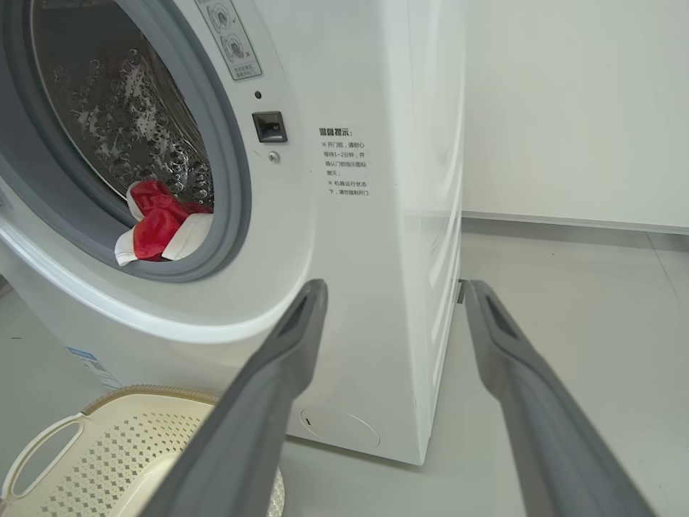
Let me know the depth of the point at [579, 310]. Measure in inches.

I'd estimate 26.1 inches.

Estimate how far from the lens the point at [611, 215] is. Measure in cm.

It's roughly 74.7 centimeters from the lens.

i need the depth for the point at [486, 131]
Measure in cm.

Close to 74.6 centimeters.

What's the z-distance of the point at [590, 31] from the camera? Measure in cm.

Estimated at 58.7 centimeters.

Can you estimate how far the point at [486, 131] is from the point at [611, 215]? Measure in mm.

It's about 343 millimeters.

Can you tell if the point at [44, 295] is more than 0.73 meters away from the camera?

nope

